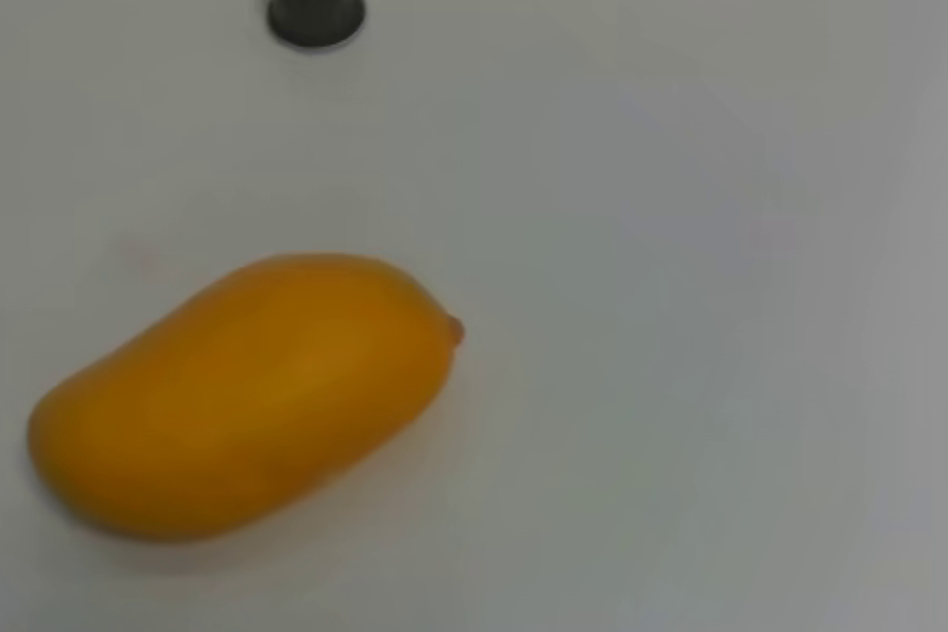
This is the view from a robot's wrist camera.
the orange mango length (millimetres)	115
the orange mango grasp width (millimetres)	63
distance camera to the orange mango (millimetres)	340
